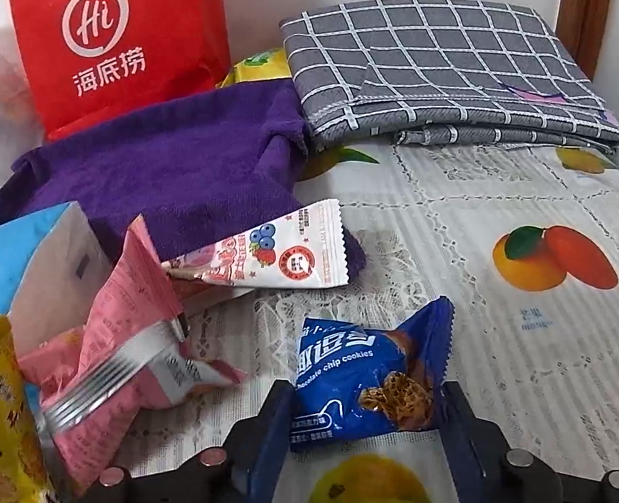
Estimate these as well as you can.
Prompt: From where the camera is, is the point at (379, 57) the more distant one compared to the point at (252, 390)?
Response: Yes.

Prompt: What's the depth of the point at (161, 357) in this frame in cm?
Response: 10.2 centimetres.

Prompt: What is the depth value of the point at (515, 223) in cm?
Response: 18.0 centimetres.

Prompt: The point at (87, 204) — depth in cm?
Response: 25.4 centimetres.

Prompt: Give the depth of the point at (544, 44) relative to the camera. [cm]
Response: 31.3 centimetres.

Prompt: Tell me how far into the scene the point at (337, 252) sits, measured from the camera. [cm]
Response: 13.9 centimetres.

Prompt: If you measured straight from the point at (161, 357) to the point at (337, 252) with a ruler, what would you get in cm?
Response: 7.6 centimetres.

